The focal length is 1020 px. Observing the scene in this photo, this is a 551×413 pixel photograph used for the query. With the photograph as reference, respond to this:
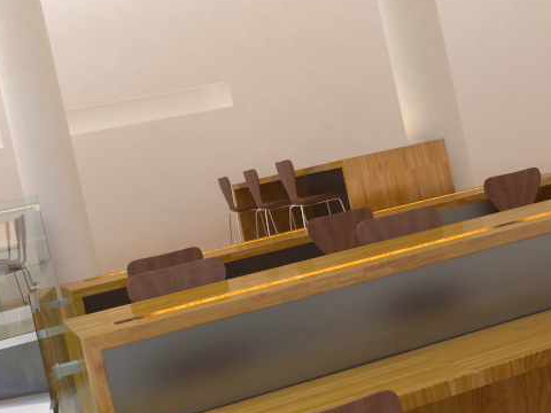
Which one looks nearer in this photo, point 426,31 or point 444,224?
point 444,224

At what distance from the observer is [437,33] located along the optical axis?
7.42 m

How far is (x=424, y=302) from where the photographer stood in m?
3.42

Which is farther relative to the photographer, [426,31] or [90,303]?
[426,31]

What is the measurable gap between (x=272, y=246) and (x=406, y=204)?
127cm

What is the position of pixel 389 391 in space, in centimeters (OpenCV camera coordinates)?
(28, 46, 253)

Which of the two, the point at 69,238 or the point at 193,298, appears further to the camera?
the point at 69,238

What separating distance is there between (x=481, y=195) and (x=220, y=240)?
14.7 ft

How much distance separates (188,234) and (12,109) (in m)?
2.66

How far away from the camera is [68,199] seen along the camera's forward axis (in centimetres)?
797

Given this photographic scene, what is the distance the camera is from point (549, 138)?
8.89 m

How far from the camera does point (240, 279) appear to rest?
12.8ft

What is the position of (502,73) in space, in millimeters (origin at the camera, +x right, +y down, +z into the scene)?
(2142, -1255, 9445)

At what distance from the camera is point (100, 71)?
994 centimetres

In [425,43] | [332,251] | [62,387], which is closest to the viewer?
[62,387]

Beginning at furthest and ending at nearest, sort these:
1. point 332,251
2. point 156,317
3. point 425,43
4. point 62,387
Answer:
point 425,43, point 332,251, point 62,387, point 156,317

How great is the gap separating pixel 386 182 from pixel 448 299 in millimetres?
3372

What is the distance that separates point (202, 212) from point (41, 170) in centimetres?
249

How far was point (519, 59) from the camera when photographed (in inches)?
358

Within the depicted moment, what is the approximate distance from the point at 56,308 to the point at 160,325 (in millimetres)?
1924

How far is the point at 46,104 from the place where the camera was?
7950 millimetres

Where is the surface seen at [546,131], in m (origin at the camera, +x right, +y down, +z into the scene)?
(2.43, -0.67, 8.91)

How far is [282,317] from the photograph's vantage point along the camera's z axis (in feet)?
10.8
